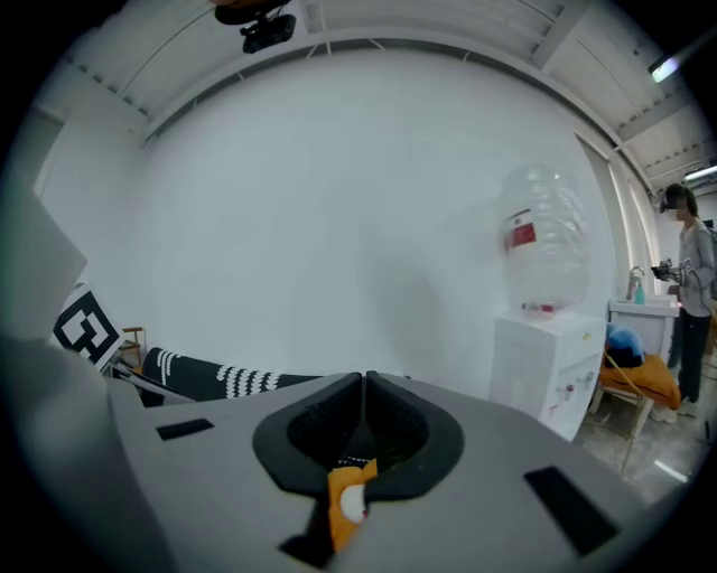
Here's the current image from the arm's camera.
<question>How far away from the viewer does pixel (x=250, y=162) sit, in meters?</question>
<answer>Its depth is about 0.62 meters.</answer>
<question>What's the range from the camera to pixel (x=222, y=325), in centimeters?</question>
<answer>Approximately 62 centimeters.</answer>
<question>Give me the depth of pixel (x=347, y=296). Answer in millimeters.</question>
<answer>The camera is 590 millimeters from pixel (x=347, y=296).</answer>
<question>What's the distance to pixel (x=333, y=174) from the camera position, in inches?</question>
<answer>23 inches.</answer>
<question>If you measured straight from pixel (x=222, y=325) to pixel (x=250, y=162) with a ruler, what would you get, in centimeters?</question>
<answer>Close to 77 centimeters.</answer>
